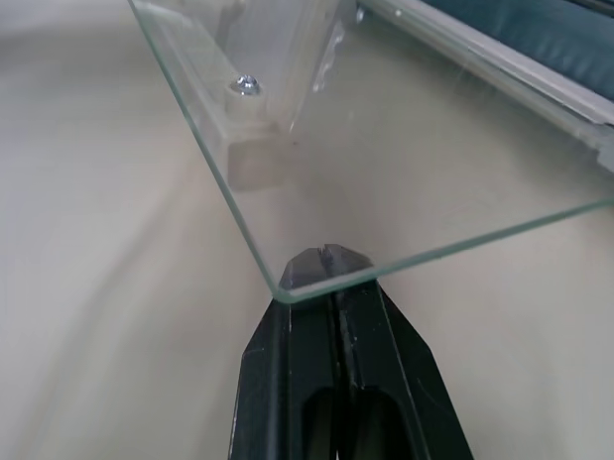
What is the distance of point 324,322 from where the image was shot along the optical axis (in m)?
0.066

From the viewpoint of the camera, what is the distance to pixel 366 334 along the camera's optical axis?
64mm

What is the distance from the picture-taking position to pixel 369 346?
0.204 ft

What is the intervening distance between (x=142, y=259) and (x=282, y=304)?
109 mm

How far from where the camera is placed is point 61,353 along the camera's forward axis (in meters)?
0.136

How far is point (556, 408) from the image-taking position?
0.413 feet

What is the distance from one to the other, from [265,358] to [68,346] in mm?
110

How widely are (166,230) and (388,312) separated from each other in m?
0.121

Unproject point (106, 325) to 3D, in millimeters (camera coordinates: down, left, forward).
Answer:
(35, 73, 142)

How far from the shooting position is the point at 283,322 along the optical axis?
0.219 feet

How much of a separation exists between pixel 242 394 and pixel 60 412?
0.323 feet

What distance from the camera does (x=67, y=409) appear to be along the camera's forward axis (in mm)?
123

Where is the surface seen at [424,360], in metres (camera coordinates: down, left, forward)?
(0.021, -0.019, 0.062)

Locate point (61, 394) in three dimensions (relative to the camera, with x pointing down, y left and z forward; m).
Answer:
(0.054, 0.080, 0.126)

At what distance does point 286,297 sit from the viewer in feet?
0.233

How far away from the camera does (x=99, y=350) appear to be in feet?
0.446
